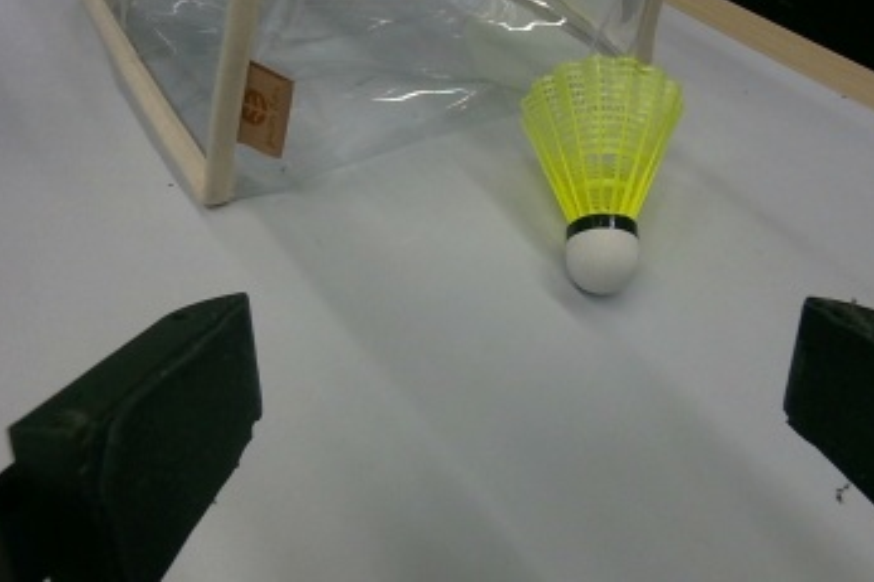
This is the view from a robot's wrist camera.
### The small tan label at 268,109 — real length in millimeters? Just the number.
29

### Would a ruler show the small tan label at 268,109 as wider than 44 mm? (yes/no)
no

